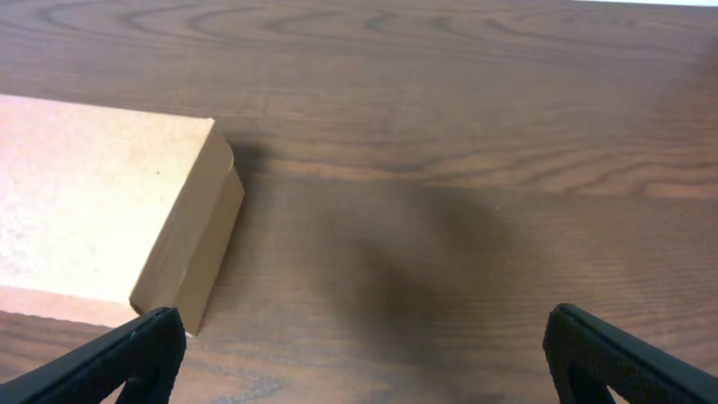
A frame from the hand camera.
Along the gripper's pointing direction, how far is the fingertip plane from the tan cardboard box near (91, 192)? 12.9 centimeters.
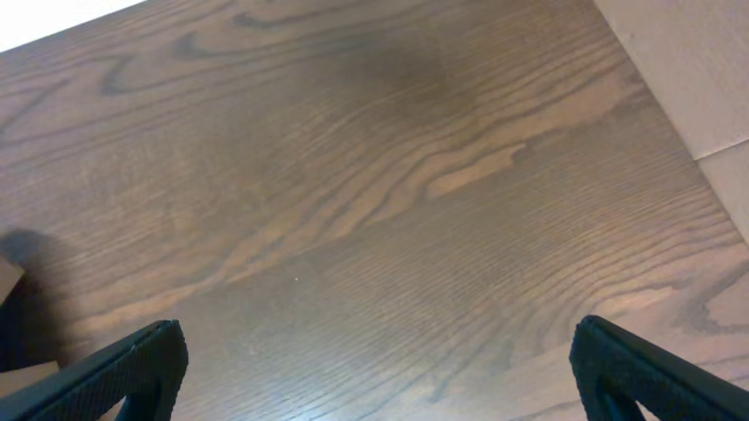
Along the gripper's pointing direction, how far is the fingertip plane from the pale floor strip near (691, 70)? 31.9 centimeters.
